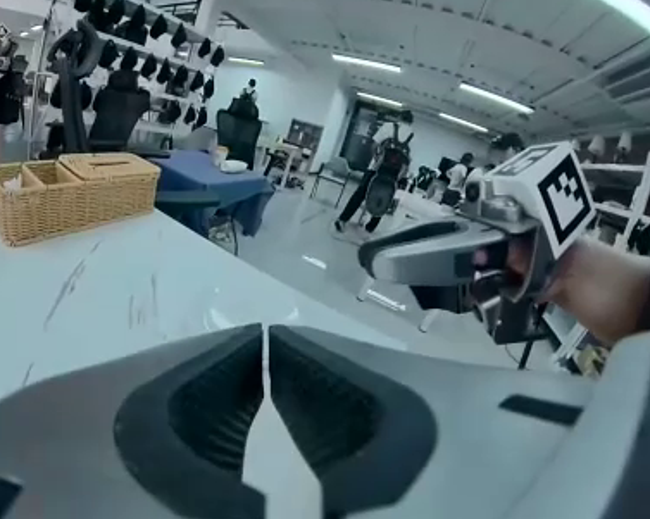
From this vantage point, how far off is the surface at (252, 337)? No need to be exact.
10 centimeters
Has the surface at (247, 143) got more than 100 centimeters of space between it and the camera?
Yes
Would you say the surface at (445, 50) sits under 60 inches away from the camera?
No
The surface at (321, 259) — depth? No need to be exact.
254 centimeters
